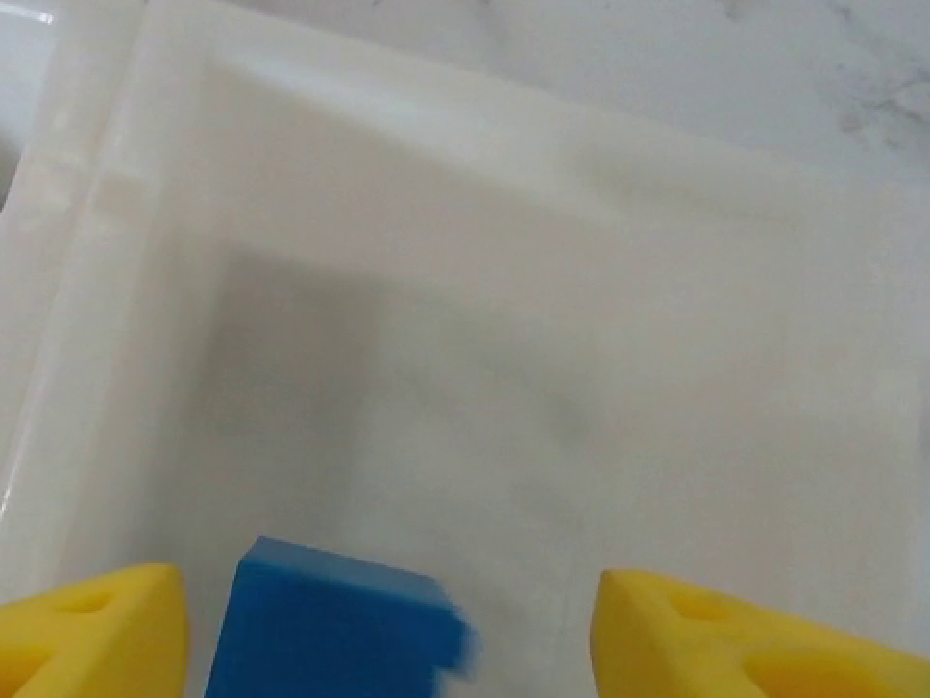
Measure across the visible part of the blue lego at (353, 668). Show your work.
True size ~ 3.9 cm
Edges: (220, 636), (438, 689)
Size in pixels = sqrt((438 - 220)**2 + (689 - 636)**2) = 224 px
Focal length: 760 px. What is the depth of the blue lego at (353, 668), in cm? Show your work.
Distance from the camera = focal length * true size / size in pixels = 760 * 3.9 / 224 = 13.2 cm
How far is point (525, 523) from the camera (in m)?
0.18
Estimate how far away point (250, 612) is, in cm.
13.0
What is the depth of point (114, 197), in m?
0.11
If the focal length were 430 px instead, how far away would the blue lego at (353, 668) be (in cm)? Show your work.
Distance from the camera = focal length * true size / size in pixels = 430 * 3.9 / 224 = 7.5 cm
